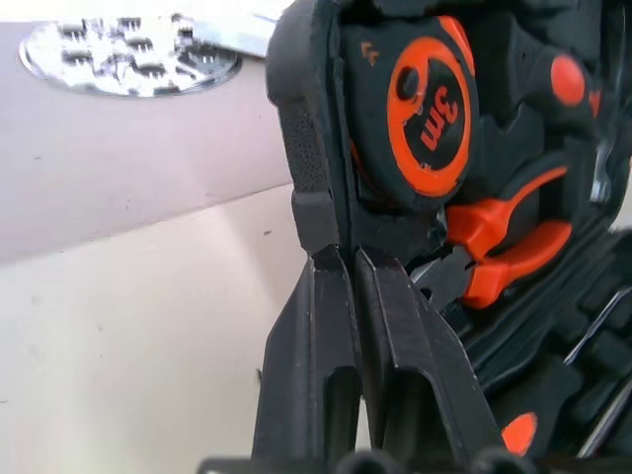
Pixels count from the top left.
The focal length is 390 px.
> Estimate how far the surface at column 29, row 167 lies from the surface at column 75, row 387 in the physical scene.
16.3 cm
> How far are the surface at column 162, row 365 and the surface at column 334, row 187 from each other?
11.6 cm
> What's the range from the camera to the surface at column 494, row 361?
15.0 cm
